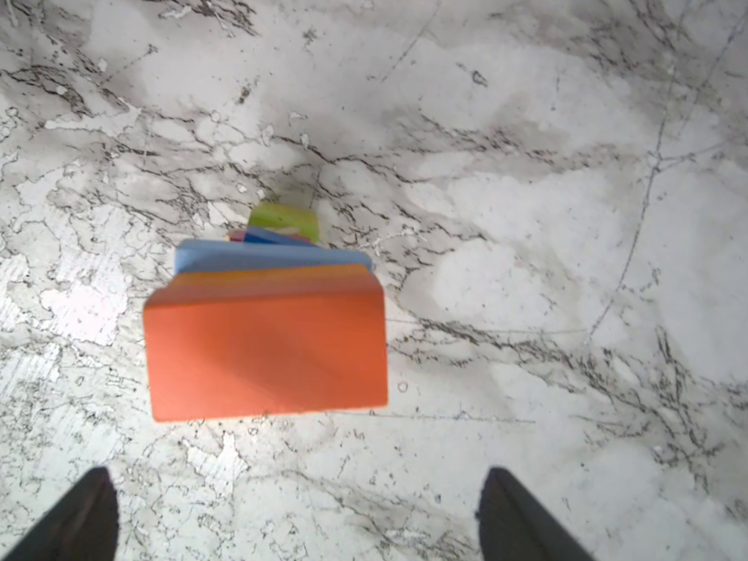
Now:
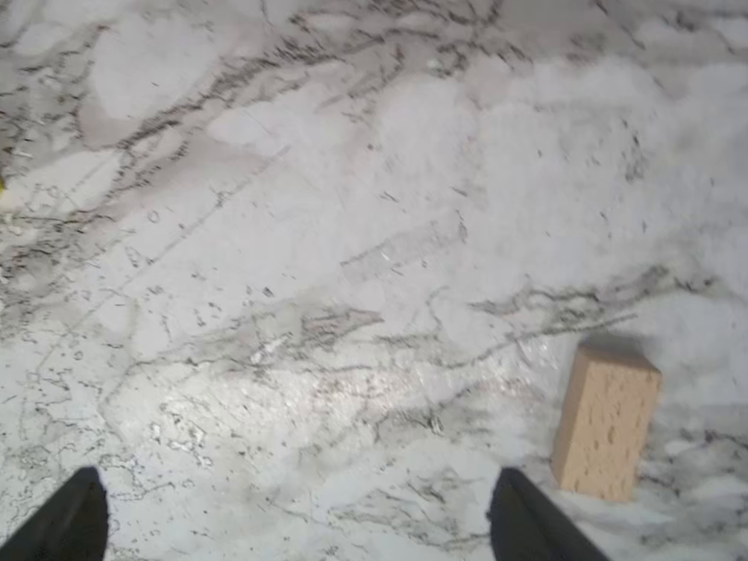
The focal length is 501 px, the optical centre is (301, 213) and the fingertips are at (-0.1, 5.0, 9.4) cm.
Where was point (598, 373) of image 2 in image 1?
out of view
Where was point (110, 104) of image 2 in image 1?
[440, 288]
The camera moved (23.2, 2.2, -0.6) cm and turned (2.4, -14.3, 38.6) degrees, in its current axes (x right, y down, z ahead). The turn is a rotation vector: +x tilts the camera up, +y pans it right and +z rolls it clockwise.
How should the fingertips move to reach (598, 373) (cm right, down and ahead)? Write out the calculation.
Same point in image 1: out of view, so can't triangulate
Depth by eye ~ 21.1 cm
Right of the camera ~ 12.6 cm
Down from the camera ~ 6.3 cm
From the fingertips = (right, down, depth) - fingertips = (12.6, 6.3, 21.1) - (-0.1, 5.0, 9.4) = (12.7, 1.3, 11.7) cm
Between the fingers? no
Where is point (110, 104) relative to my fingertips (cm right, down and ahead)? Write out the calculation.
Same point in image 1: (440, 288)
Lens distortion: small
Without the rotation = (440, 288) rotated by (-2.4, 14.3, -38.6) degrees = (606, 158)
Parallax in x = 606 - 110 = 496 px
Pixels from centre = 606 - 301 = 305 px
Depth = (focal length * move right - pixels from centre * move ahead) / parallax = (501 * 23.2 - 305 * (-0.6)) / 496 = (11623.2 - (-183)) / 496 = 11806.2 / 496 = 23.8 cm
Right of the camera ~ -9.1 cm
Down from the camera ~ -4.9 cm
From the fingertips = (right, down, depth) - fingertips = (-9.1, -4.9, 23.8) - (-0.1, 5.0, 9.4) = (-9.0, -9.9, 14.4) cm
Between the fingers? no
